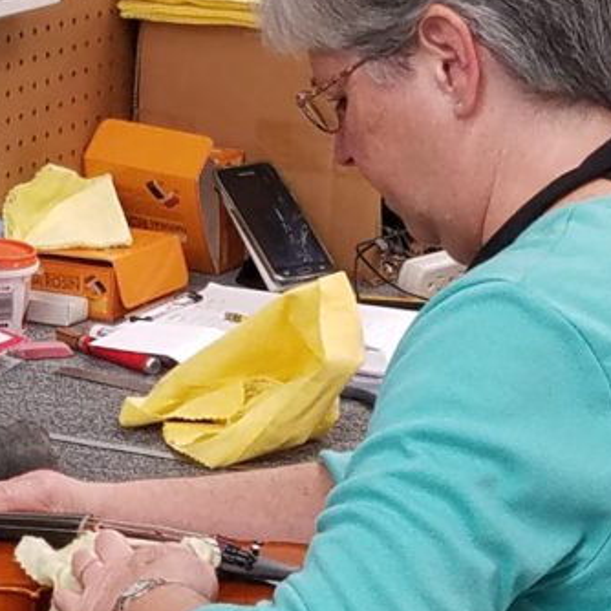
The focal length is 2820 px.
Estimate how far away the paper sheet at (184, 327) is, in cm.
253.7
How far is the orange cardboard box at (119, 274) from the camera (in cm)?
257.4
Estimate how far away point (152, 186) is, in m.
2.733
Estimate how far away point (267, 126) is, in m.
2.790
